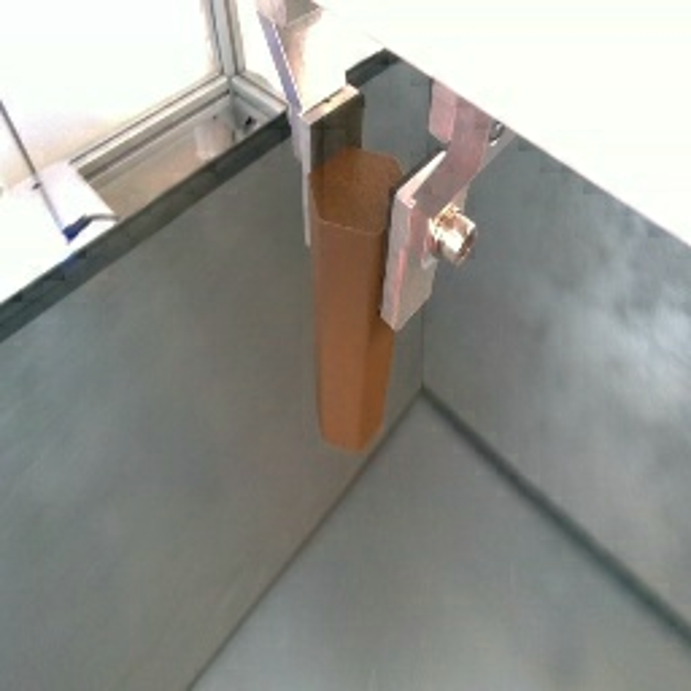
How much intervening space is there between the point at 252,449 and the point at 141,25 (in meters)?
0.667

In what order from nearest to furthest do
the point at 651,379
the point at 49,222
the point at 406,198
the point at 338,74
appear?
the point at 406,198, the point at 338,74, the point at 651,379, the point at 49,222

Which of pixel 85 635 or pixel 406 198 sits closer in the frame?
pixel 406 198

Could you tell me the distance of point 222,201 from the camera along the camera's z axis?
0.307m

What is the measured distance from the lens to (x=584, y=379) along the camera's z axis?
0.338 metres

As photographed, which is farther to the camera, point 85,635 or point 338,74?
point 85,635

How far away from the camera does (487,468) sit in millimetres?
375

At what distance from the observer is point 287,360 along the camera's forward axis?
0.332 m

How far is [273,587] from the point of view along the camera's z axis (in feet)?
1.077

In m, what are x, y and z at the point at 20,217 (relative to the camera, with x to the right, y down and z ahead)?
(-0.405, -0.126, 0.535)

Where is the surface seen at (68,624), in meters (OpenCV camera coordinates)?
(-0.163, 0.126, 0.255)

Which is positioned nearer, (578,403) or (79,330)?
(79,330)

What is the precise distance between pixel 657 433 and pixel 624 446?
0.022 m

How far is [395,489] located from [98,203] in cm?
47.2

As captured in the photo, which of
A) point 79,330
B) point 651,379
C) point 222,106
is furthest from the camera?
point 222,106

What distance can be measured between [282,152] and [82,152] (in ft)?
1.600

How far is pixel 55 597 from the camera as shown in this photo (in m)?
0.251

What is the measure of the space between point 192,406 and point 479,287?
0.256 metres

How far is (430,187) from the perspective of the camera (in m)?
0.107

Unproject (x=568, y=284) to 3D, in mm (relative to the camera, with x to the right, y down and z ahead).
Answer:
(191, -40, 347)

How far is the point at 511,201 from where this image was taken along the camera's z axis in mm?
372

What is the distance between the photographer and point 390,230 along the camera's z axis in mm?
118

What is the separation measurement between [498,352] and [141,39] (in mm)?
711
